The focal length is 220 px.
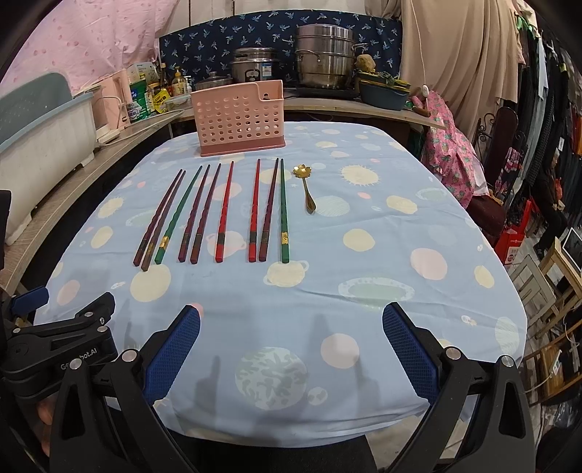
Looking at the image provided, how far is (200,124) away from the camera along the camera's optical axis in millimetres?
389

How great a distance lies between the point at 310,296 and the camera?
19.5 cm

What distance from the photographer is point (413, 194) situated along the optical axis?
31.1cm

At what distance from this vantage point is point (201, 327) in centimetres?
17.3

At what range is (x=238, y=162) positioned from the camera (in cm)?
39.3

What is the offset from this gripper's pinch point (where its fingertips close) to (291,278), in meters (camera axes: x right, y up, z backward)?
(-0.002, 0.005, -0.080)

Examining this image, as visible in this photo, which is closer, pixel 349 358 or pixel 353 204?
pixel 349 358

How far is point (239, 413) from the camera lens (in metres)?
0.12

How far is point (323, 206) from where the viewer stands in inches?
11.39

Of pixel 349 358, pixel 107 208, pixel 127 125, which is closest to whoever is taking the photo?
pixel 349 358

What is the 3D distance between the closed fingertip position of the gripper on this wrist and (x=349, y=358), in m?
0.07

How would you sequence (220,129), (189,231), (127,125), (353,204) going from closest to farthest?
(189,231), (353,204), (220,129), (127,125)

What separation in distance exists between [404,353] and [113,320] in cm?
25.1

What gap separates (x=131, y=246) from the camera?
0.24 m

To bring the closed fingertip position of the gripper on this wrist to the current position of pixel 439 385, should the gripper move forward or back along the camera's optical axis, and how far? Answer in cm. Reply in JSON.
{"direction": "back", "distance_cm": 7.5}

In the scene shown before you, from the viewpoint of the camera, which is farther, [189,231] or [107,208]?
[107,208]

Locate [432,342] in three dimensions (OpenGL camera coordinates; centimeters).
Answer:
(5.6, -4.0, -7.2)

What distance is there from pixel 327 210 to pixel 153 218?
0.24 metres

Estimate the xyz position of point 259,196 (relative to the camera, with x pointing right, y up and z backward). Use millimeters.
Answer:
(-46, 68, -310)

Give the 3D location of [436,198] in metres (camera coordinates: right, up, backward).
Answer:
(0.234, 0.075, -0.307)

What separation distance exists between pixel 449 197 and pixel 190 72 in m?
1.49

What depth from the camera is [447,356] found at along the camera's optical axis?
6.1 centimetres

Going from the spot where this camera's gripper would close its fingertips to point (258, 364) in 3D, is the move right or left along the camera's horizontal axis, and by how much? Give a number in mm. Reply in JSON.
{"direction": "left", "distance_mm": 26}

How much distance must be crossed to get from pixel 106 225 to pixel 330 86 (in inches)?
38.16

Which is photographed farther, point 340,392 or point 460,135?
point 460,135

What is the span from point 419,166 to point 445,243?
0.23m

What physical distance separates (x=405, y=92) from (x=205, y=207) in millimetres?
918
